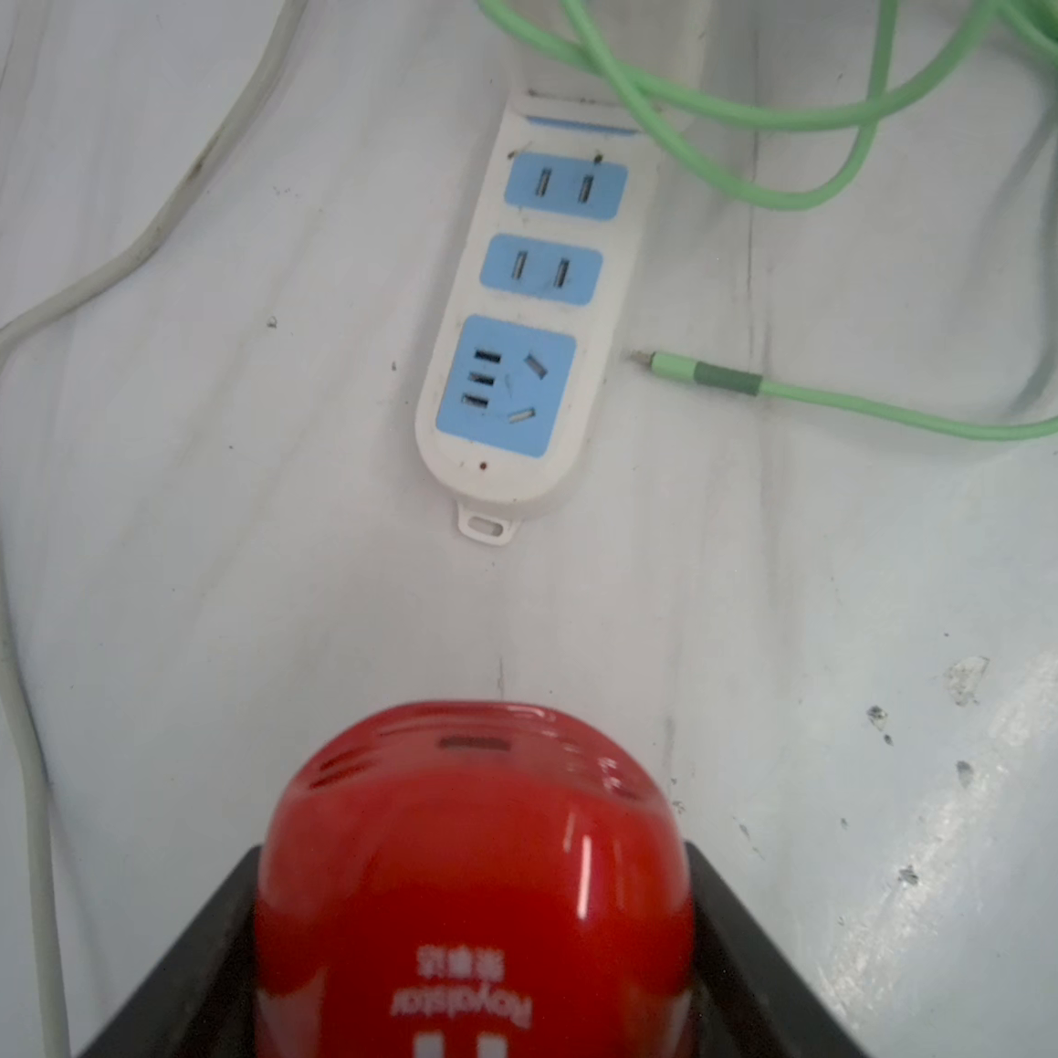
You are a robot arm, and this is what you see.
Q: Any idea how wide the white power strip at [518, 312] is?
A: 49 millimeters.
